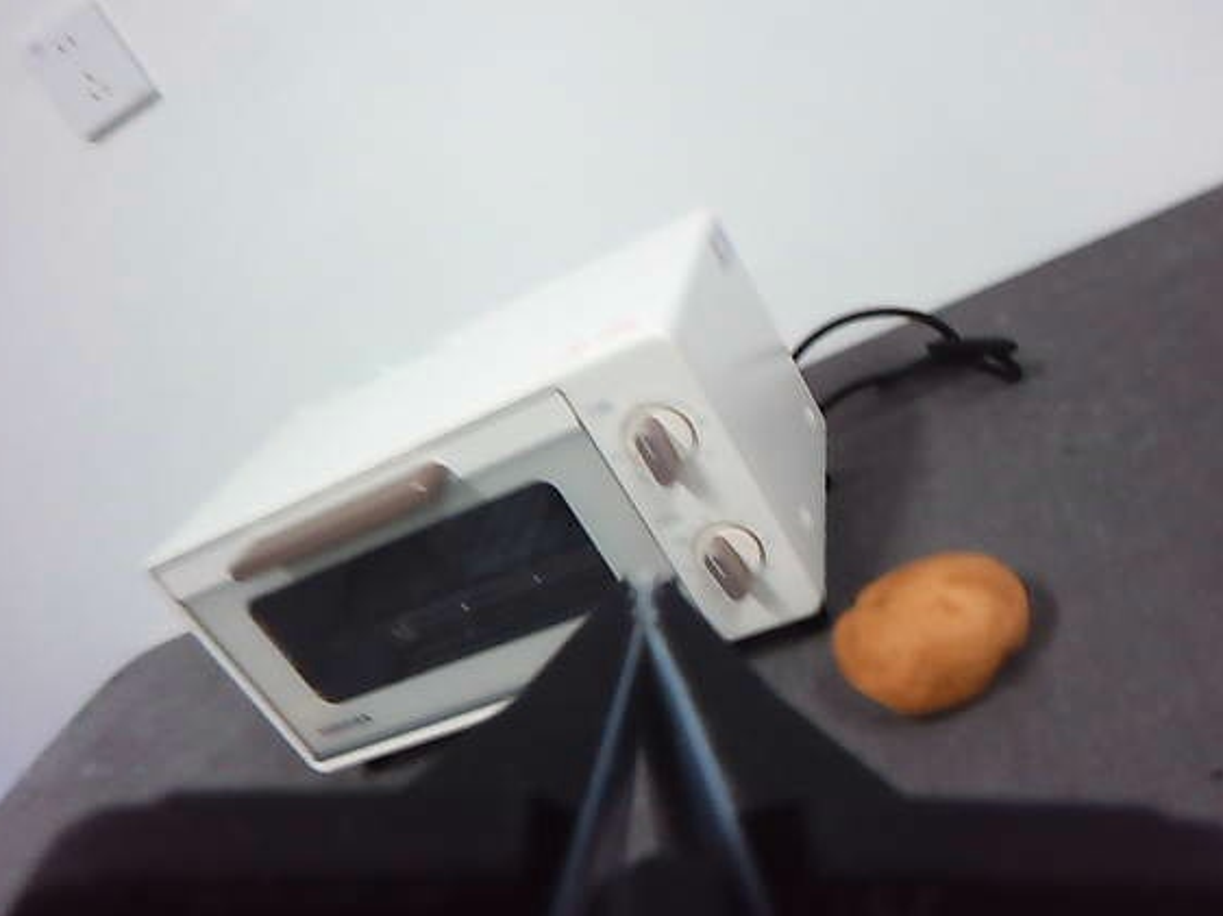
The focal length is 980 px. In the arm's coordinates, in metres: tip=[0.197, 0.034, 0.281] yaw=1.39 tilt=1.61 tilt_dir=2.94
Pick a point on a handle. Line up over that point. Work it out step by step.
Handle: at (401, 497)
Where the gripper would land: below the picture
Offset right in the picture ≈ -0.171 m
Offset up in the picture ≈ 0.341 m
Picture right, in the arm's axes = (cos(yaw), sin(yaw)) = (cos(1.39), sin(1.39)) = (0.180, 0.984)
Picture up, in the arm's axes = (-sin(yaw), cos(yaw)) = (-0.984, 0.180)
Move = offset right × picture right + offset up × picture up = -0.171 × (0.180, 0.984) + 0.341 × (-0.984, 0.180) = (-0.366, -0.107) m
Goal = tip + move = (0.197, 0.034) + (-0.366, -0.107) = (-0.169, -0.073) m
Distance to move = √((-0.366)² + (-0.107)²) = 0.381 m
Lined up before moving (within 0.02 m)? 0.381 ≥ 0.02, so no
